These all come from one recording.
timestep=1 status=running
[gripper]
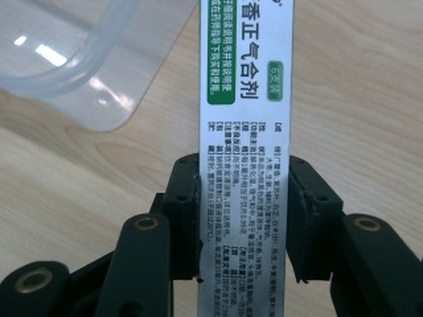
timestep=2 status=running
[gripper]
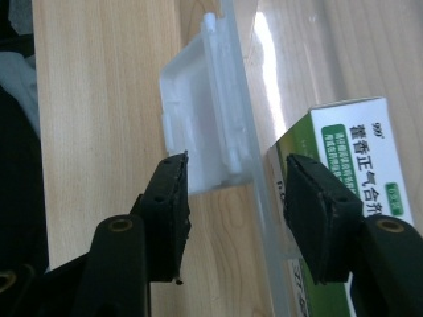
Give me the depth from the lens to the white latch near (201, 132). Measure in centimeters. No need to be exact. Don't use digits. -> Fourteen centimetres
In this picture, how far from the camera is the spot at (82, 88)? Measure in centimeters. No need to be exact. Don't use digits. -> Twenty-one centimetres
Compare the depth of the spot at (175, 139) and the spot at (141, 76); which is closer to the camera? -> The spot at (175, 139)
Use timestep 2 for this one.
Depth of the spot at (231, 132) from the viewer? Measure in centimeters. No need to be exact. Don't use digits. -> Ten centimetres
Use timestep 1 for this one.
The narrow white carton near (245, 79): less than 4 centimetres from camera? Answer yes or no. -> No
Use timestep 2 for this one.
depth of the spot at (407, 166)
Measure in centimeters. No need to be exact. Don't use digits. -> Nineteen centimetres
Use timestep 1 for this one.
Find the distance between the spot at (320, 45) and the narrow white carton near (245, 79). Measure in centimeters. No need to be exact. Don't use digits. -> Nineteen centimetres
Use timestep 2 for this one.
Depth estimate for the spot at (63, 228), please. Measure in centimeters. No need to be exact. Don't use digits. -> Twenty centimetres
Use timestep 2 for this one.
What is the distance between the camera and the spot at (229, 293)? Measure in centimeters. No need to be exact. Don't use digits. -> Nineteen centimetres
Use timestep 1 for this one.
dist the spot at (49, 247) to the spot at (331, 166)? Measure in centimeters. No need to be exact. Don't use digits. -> Twenty-three centimetres
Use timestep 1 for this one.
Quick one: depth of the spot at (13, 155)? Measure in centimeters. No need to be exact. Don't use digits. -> Twenty-two centimetres
